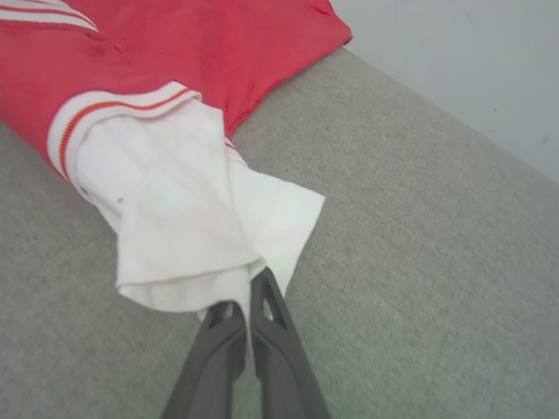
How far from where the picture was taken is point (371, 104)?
0.26 m

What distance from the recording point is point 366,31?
1.442 ft

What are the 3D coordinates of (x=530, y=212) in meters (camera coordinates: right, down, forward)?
(0.167, 0.002, 0.250)

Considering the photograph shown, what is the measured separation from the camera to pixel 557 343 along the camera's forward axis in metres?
0.19

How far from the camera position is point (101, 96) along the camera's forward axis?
150 millimetres

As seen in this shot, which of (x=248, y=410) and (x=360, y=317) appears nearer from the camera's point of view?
(x=248, y=410)

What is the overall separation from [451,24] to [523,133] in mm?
149

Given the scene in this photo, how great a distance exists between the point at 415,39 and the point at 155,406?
446 millimetres

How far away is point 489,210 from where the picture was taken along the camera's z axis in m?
0.23

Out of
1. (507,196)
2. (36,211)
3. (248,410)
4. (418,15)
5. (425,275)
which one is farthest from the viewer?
(418,15)

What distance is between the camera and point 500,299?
0.639ft

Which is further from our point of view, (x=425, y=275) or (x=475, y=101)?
(x=475, y=101)

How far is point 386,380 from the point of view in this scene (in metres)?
0.15

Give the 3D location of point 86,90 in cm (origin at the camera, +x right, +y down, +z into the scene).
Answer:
(-8.7, -5.4, 15.1)

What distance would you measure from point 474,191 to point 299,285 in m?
0.15

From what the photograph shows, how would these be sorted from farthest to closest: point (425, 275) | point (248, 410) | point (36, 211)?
point (425, 275)
point (36, 211)
point (248, 410)

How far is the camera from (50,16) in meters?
0.18

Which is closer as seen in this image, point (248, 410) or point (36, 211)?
point (248, 410)

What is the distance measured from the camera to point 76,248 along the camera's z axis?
144 mm

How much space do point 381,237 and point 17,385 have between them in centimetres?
17.3

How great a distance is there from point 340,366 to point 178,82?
16.2 cm

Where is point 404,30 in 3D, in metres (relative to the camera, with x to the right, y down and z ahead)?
(0.143, -0.206, 0.419)

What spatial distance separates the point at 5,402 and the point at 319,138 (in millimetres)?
197
